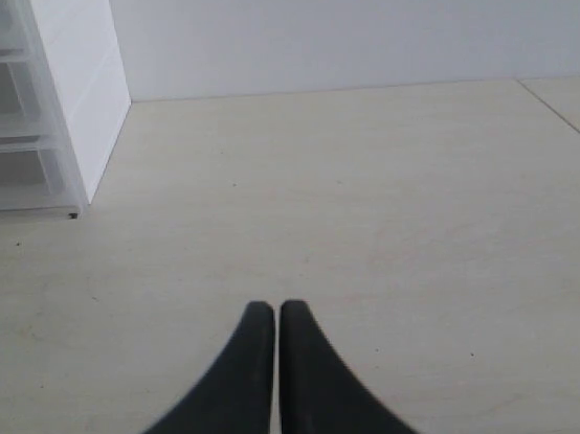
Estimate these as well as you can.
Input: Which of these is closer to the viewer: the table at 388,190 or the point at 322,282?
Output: The point at 322,282
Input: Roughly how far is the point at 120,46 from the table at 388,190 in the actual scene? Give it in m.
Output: 0.373 metres
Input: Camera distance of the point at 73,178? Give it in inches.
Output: 17.8 inches
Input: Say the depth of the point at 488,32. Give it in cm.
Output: 64.5 centimetres
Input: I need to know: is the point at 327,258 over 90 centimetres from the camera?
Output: Nope
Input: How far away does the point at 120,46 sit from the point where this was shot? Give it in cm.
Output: 61.8 centimetres
